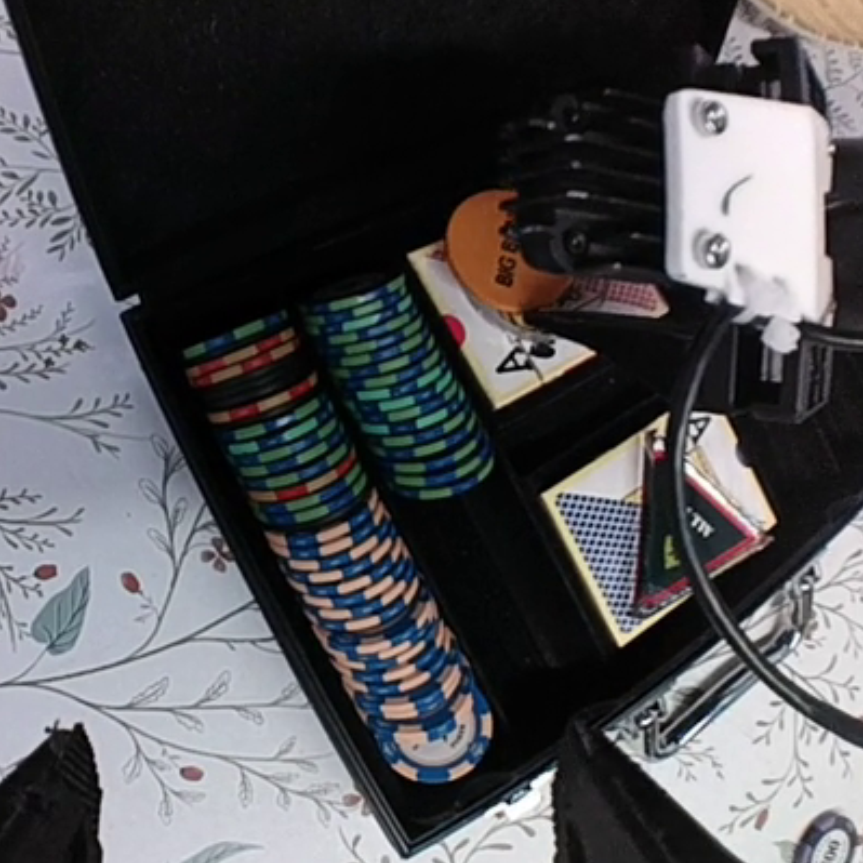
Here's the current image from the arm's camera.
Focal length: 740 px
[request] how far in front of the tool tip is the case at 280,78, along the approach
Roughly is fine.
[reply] Roughly 17 cm
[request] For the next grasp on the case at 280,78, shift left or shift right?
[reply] Left
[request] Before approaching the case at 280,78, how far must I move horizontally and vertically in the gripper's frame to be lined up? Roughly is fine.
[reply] Left by 1 cm, up by 8 cm
